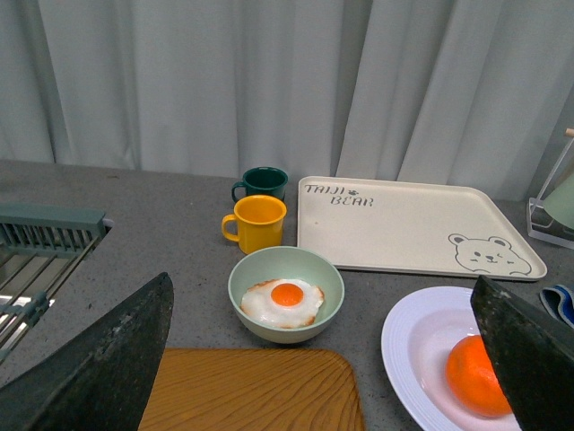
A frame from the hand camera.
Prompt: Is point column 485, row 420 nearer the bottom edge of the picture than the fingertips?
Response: Yes.

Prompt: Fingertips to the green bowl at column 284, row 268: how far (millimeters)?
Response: approx 370 mm

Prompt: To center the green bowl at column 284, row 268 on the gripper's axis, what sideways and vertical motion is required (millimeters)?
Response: 12 mm to the left, 222 mm down.

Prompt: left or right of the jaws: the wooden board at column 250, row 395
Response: Left.

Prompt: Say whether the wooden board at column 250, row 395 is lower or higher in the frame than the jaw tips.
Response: Lower.

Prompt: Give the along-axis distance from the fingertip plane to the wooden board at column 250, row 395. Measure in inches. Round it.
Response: Approx. 5 in.

